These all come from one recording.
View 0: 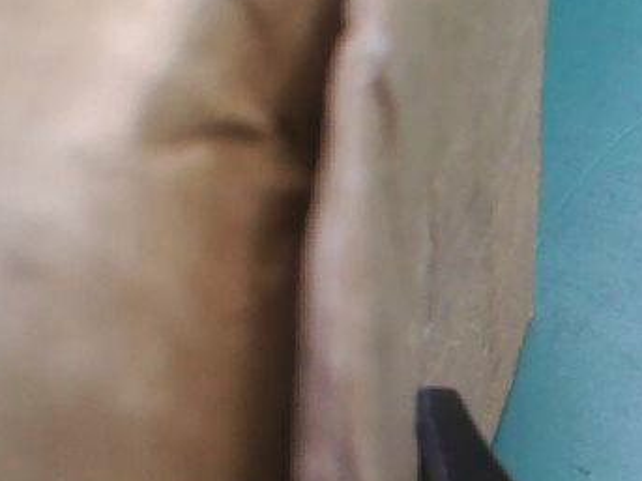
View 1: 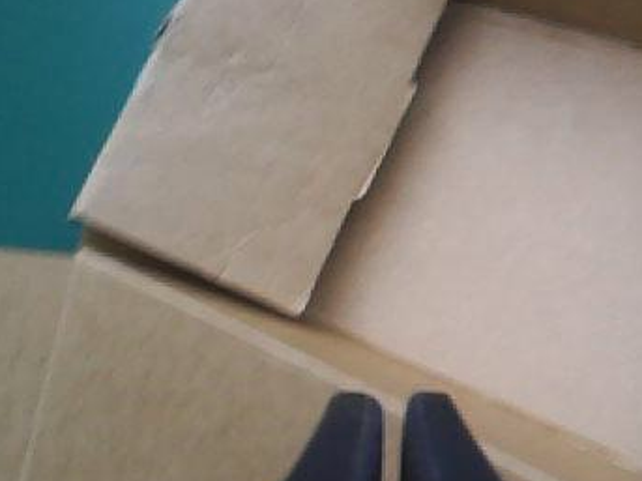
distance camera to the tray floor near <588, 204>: 33.4 cm
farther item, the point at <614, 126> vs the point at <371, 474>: the point at <614, 126>
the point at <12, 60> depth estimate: 45.7 cm
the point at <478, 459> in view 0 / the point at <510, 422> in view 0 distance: 12.1 cm
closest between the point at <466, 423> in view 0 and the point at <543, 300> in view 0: the point at <466, 423> in view 0
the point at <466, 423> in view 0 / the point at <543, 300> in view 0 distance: 12.0 cm
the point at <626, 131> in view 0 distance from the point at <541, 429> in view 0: 8.0 cm
